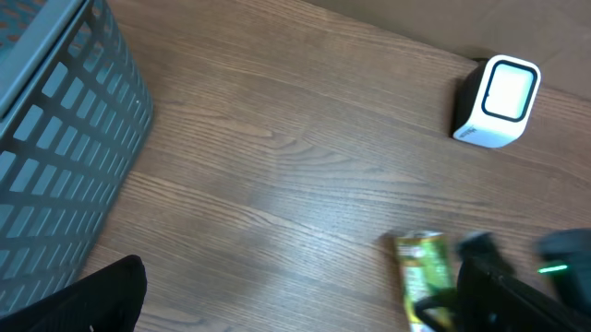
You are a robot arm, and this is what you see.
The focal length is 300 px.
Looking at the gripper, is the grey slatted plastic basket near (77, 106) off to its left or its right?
To center on the grey slatted plastic basket, the arm must translate left.
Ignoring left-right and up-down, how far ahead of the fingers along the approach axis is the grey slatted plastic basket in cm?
The gripper's remaining advance to be level with the grey slatted plastic basket is 17.9 centimetres.
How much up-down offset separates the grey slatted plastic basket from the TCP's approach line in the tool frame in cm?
Aligning the fingers with the grey slatted plastic basket, as seen in the wrist camera, takes a vertical move of 0.7 centimetres up.
